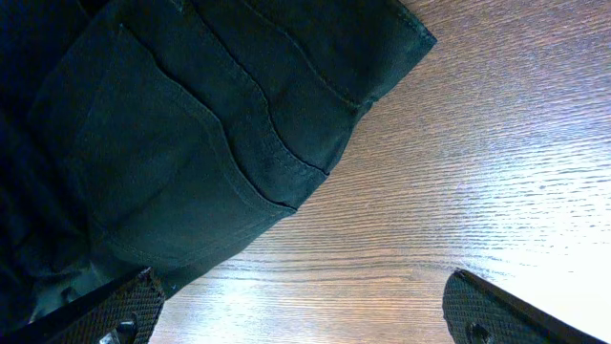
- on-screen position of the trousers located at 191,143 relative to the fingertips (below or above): above
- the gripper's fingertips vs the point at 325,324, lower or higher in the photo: higher
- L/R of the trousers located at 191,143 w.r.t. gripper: left
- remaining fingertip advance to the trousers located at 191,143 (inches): 4.6
